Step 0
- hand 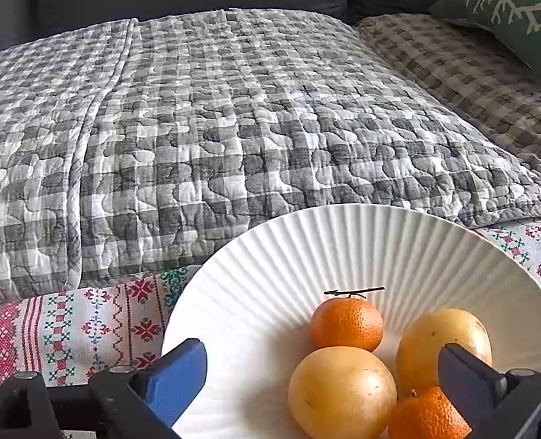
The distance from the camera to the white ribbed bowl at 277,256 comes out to 26.3 cm.
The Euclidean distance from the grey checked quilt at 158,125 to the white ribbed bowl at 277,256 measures 15.1 cm.
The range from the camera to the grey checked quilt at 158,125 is 33.5 cm.
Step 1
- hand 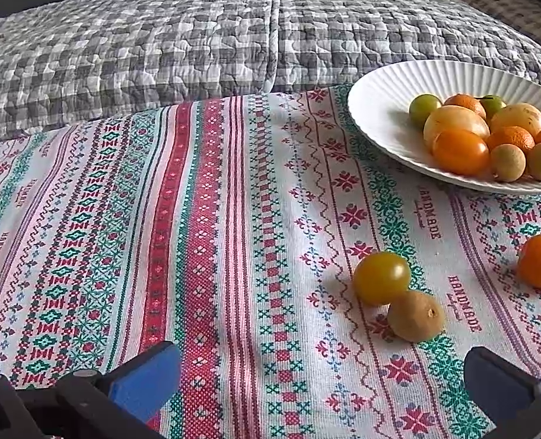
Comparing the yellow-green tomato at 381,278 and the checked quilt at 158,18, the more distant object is the checked quilt.
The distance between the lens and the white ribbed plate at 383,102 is 35.9 cm.
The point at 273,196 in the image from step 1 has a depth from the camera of 29.7 cm.
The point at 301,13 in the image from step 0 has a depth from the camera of 64.5 cm.
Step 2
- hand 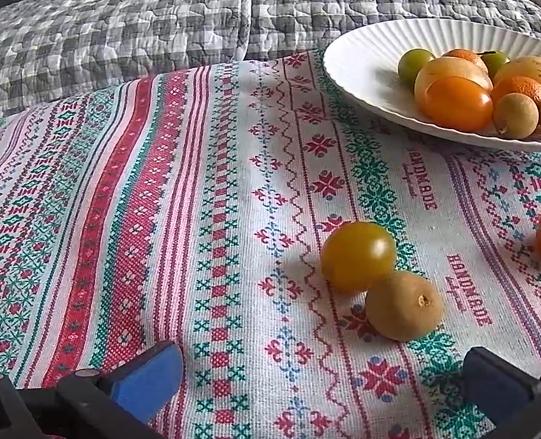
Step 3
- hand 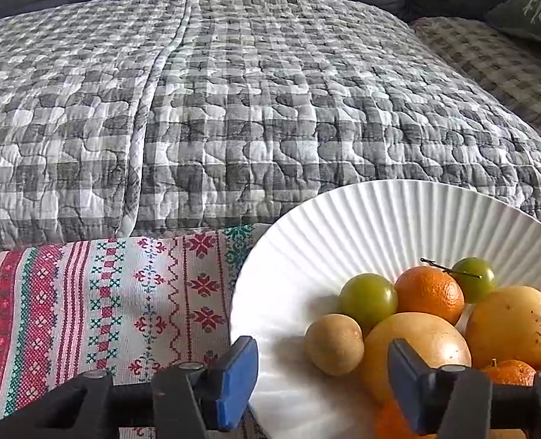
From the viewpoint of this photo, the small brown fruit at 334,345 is 18.4 cm away.
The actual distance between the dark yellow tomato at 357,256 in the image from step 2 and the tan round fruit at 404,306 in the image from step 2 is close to 2.9 cm.
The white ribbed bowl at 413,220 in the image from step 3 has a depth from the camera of 26.0 cm.
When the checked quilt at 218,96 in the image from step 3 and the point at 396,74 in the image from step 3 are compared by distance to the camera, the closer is the checked quilt at 218,96 in the image from step 3.
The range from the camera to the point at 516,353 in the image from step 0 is 20.6 cm.
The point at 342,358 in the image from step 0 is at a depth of 19.0 cm.
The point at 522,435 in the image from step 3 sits 13.2 cm from the camera.
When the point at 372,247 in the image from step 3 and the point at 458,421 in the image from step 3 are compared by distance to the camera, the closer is the point at 458,421 in the image from step 3.
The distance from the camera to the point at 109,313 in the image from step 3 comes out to 22.7 cm.
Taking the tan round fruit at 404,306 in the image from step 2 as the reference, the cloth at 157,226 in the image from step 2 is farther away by 6.2 cm.
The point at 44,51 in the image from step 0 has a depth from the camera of 56.0 cm.
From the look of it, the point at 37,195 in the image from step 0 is 27.5 cm from the camera.
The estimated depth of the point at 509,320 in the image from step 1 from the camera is 21.5 cm.
